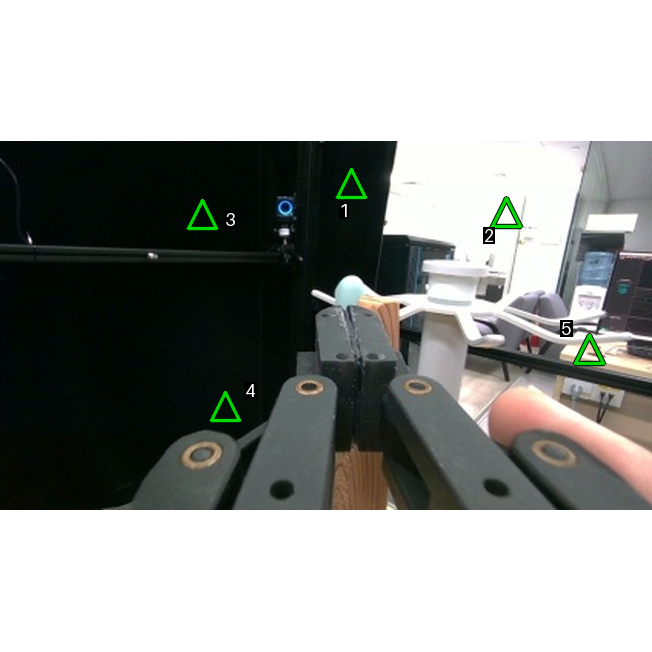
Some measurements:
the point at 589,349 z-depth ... 129 centimetres.
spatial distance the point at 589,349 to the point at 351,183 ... 112 centimetres.
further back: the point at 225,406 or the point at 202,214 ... The point at 225,406.
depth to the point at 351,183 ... 126 centimetres.
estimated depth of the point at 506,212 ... 387 centimetres.
